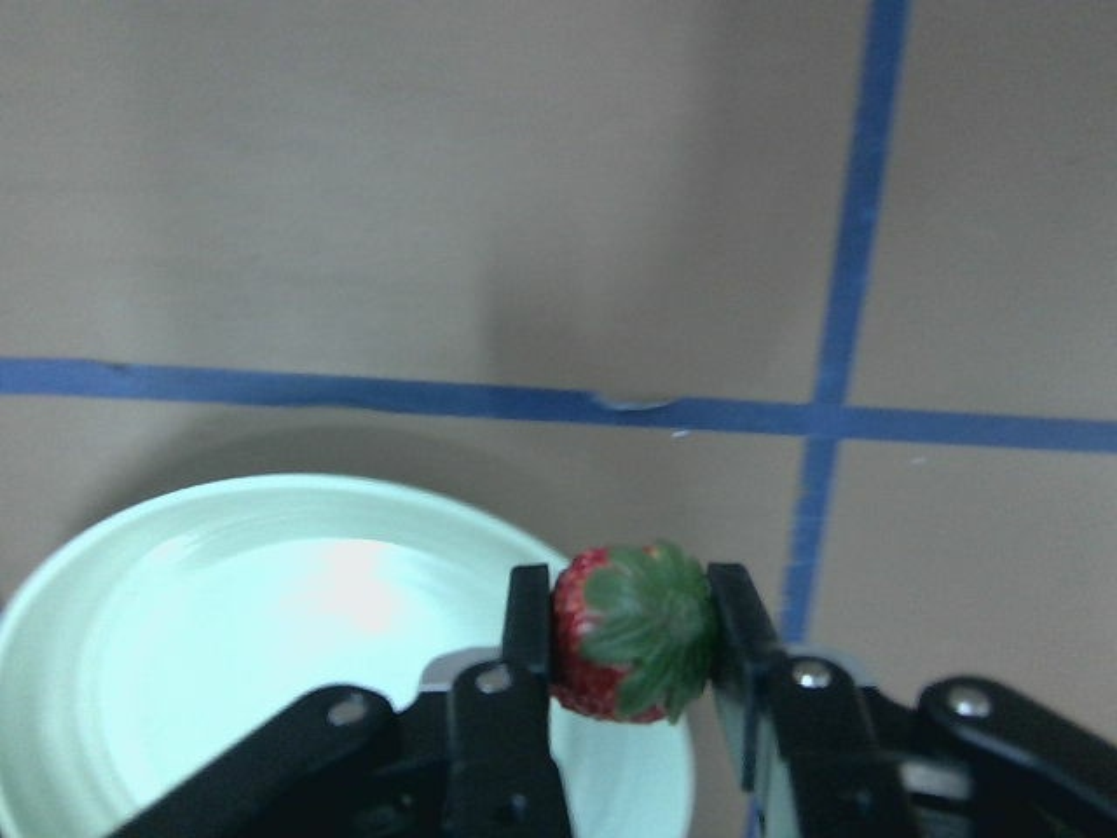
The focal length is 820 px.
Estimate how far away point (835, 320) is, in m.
0.220
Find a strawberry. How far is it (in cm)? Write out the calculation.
Pixel: (634, 624)
Endpoints: (633, 547), (633, 721)
Apparent size = 721 - 547 = 174 px
Physical size ≈ 2.9 cm
Depth = focal length × physical size / apparent size = 820 × 2.9 / 174 = 13.7 cm
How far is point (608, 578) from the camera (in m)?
0.139
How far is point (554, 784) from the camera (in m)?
0.085
